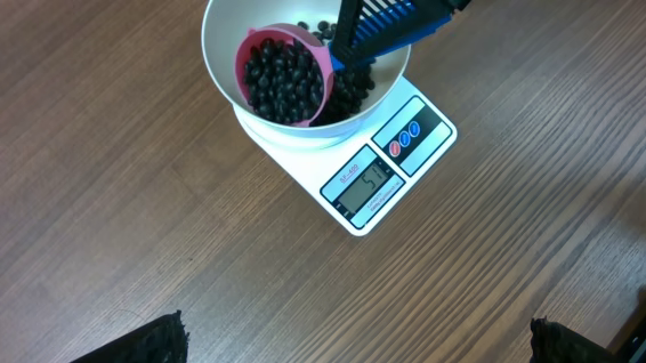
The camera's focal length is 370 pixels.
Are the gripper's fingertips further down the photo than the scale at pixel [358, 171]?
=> Yes.
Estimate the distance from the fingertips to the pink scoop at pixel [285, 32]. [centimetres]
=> Roughly 23.0cm.
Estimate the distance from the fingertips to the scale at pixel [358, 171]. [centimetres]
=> Roughly 27.3cm.
